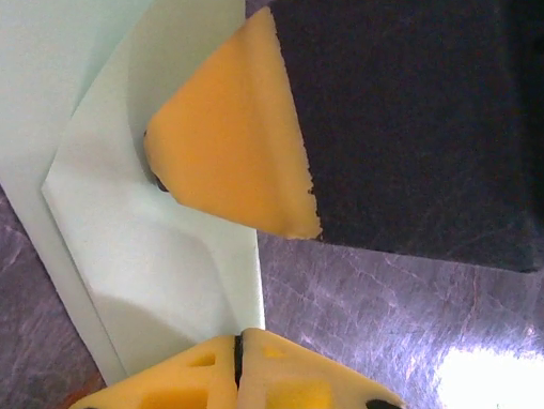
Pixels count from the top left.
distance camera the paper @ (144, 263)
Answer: approx. 0.085 metres
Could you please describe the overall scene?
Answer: The photograph shows a scratched, dark greyish surface on which pale green, paper-like sheets are lying. A dark, flat object with an orange-yellow tapered end extends in from the right, and yellow gripper fingers are visible at the bottom. A bright reflection appears in the lower right corner.
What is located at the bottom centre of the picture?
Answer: The yellow fingers of a gripper are located there.
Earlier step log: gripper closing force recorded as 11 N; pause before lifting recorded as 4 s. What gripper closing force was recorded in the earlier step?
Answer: The recorded gripper closing force was 11 N.
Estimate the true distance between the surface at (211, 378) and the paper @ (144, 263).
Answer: approx. 0.027 metres
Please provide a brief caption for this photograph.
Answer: A yellow gripper is positioned near pale green paper-like sheets and a dark object with an orange-yellow end.
